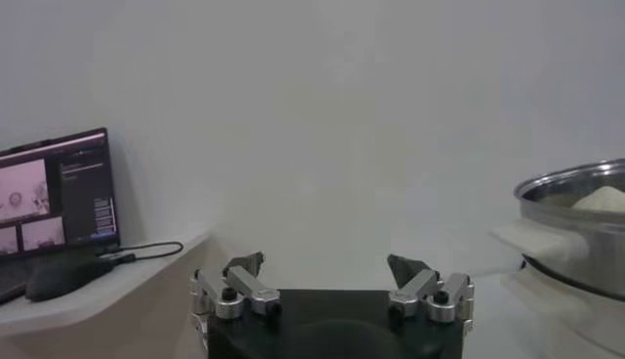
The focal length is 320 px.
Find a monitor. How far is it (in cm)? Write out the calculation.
Pixel: (57, 196)
Edge pixels: (47, 140), (60, 249)
Apparent size = √((60 − 47)² + (249 − 140)²) = 110 px
Real size ≈ 23.4 cm
Distance = focal length × real size ÷ apparent size = 320 × 23.4 ÷ 110 = 68.1 cm
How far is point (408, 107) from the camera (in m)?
0.621
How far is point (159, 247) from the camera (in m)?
0.571
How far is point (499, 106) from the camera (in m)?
0.603
